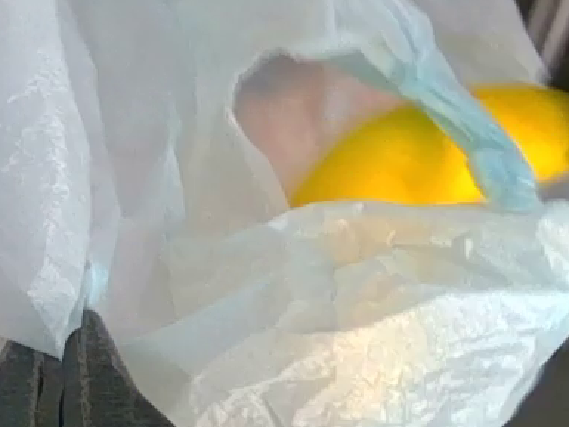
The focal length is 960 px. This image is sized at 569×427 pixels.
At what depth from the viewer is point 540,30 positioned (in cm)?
59.0

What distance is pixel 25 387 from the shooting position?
4.21 inches

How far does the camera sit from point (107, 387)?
0.358 feet

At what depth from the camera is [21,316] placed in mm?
127

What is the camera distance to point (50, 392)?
0.109 metres

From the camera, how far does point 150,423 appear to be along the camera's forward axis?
0.329ft
